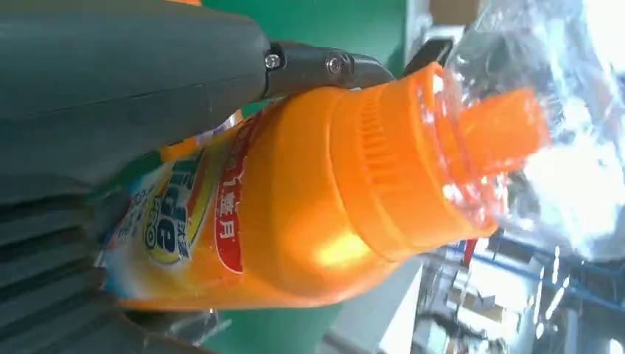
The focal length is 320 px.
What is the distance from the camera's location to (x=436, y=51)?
75.7 centimetres

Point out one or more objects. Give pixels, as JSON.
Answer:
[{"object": "bottle", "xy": [294, 220]}]

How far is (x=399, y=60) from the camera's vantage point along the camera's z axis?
68.9cm

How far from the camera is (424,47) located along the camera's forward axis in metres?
0.767

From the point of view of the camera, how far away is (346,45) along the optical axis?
1.679 ft
